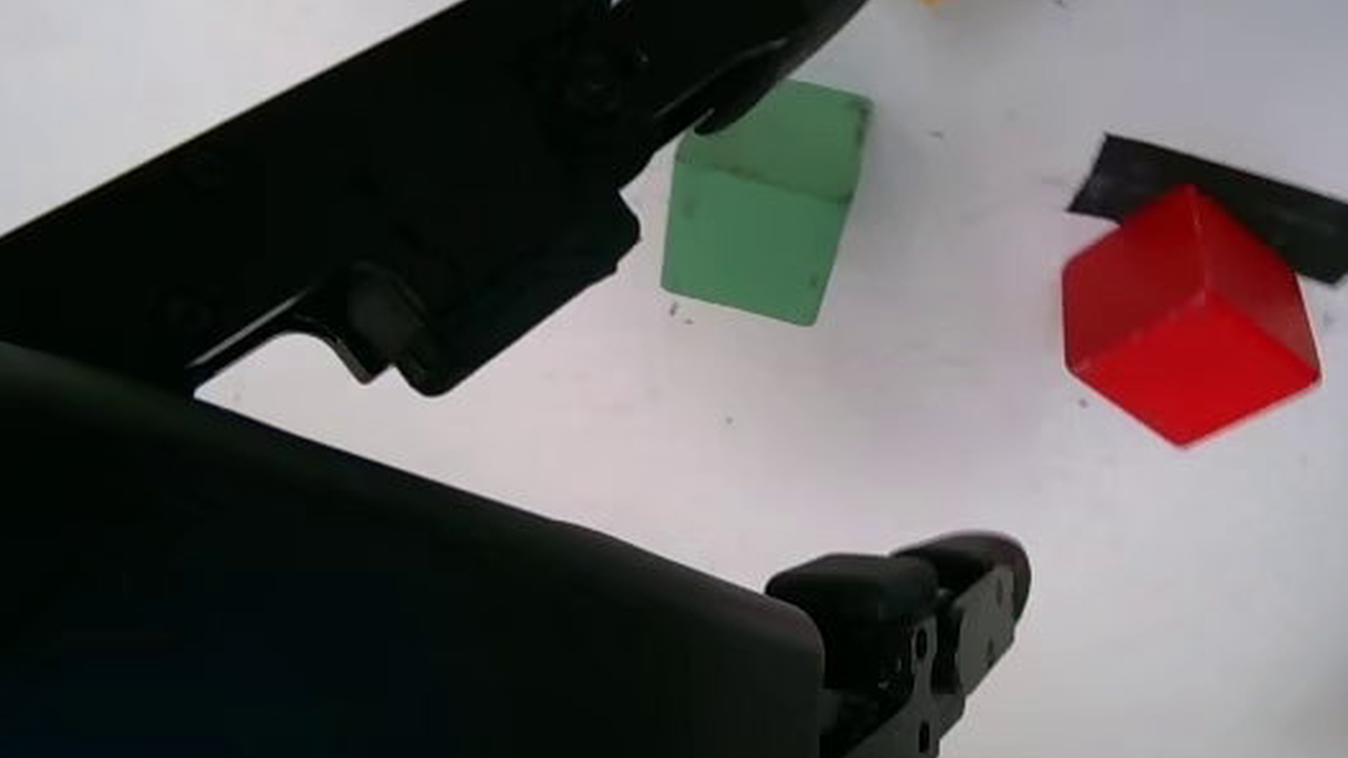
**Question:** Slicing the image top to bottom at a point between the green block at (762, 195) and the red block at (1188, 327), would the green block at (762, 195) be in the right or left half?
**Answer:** left

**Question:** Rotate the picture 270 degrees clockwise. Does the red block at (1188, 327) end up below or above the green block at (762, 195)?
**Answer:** above

